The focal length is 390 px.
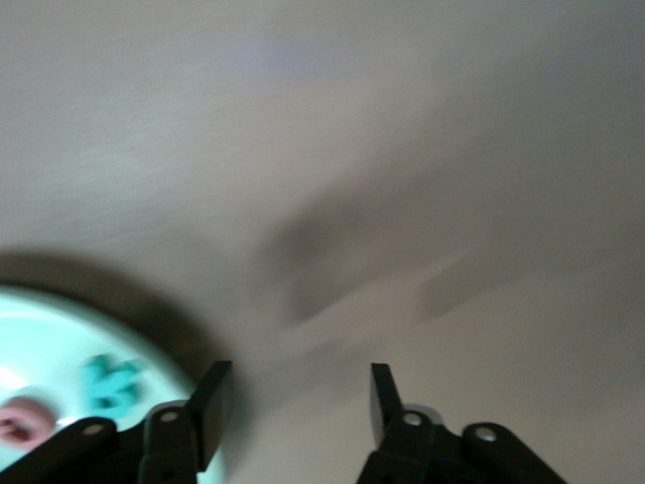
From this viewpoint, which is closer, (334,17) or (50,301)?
(334,17)

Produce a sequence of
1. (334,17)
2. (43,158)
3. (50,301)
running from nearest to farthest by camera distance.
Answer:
1. (334,17)
2. (43,158)
3. (50,301)

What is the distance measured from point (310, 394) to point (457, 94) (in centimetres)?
16.5

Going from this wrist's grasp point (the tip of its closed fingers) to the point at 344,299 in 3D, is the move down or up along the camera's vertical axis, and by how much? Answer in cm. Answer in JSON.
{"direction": "up", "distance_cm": 3.6}

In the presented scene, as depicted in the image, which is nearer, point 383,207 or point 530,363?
point 383,207

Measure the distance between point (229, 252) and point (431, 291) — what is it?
98mm

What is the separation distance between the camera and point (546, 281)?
0.186 meters

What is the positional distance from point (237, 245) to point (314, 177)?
0.156ft

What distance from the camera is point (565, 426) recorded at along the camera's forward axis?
8.82 inches

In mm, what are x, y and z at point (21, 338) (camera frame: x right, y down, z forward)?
(-154, 47, 196)

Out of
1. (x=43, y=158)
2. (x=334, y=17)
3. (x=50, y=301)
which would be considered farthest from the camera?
(x=50, y=301)

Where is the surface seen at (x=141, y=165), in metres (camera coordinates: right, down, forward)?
(-0.078, -0.034, 0.165)

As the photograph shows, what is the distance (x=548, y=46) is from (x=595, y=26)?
0.055ft

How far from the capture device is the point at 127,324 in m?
0.196

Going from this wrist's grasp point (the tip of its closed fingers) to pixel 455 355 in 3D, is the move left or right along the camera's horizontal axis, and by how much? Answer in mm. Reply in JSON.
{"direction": "right", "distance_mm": 78}

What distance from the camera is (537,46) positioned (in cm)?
14.6

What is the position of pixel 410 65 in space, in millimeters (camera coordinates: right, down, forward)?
(32, -69, 149)

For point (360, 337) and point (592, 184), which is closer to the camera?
point (592, 184)

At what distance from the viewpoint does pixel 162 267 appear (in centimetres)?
18.3

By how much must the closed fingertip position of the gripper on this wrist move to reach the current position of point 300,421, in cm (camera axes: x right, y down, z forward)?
(-0.4, 3.8, 5.8)

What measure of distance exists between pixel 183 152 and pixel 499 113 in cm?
12.9

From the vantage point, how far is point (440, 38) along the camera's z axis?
14.5 cm

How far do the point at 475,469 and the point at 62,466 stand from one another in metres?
0.102

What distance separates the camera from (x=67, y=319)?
0.185 metres

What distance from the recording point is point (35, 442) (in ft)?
0.715

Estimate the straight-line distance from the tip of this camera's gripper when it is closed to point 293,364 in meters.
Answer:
0.042

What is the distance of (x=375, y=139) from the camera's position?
6.29 inches
